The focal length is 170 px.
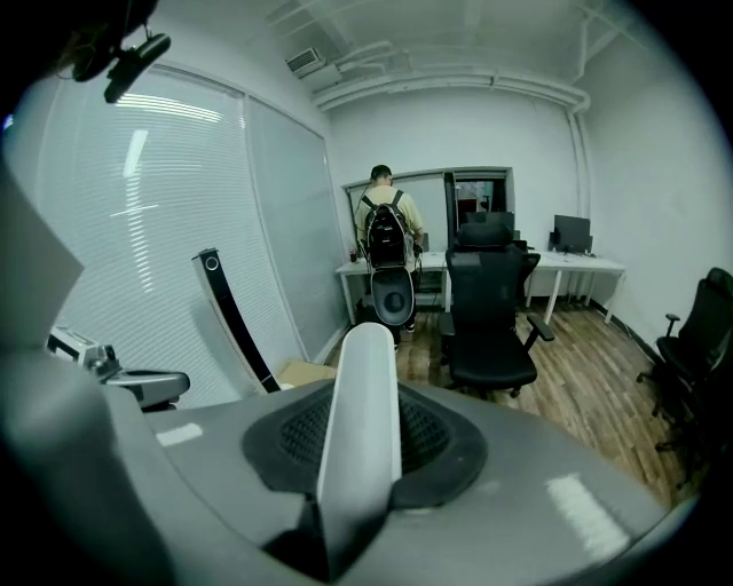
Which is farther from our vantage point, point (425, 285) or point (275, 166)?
point (425, 285)

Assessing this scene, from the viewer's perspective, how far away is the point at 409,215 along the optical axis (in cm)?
131.1

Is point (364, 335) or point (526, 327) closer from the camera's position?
point (364, 335)

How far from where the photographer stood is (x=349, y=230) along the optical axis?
8.013 feet

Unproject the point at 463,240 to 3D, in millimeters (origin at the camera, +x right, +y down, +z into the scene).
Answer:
(643, -359, 1032)

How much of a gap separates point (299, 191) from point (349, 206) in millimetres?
1170

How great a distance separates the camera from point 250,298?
3.220ft

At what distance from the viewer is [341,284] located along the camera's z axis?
86.17 inches

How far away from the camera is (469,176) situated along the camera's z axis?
179.2 centimetres

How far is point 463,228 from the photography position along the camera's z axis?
1017 millimetres

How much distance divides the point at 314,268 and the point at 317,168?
3.698ft

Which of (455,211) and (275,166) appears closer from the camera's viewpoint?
(275,166)

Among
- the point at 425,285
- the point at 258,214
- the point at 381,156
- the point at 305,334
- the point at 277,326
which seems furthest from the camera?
the point at 425,285

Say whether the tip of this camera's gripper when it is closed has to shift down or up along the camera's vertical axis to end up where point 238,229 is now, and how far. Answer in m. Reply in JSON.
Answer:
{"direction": "up", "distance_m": 0.454}

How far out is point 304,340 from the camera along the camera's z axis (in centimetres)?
146.3

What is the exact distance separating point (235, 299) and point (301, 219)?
92.2 cm

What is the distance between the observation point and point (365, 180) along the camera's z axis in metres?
2.059

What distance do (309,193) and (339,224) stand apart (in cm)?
65.1

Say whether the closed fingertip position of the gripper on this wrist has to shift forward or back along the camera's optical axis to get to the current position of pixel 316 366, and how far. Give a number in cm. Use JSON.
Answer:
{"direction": "forward", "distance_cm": 100.6}

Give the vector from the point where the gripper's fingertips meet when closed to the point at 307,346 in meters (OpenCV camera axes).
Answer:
(-0.521, 0.411, 1.401)

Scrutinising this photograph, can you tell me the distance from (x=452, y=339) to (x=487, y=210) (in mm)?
2005

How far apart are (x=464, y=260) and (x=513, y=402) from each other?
110.2 cm

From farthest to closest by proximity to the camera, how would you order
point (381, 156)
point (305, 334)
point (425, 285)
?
point (425, 285)
point (381, 156)
point (305, 334)

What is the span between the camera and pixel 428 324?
2018 millimetres

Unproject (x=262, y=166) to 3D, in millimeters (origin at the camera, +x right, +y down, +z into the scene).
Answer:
(-740, -930, 977)

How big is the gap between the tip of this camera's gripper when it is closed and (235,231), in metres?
1.162

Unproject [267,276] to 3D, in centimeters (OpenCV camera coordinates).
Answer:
(-68.0, -13.1, 111.1)
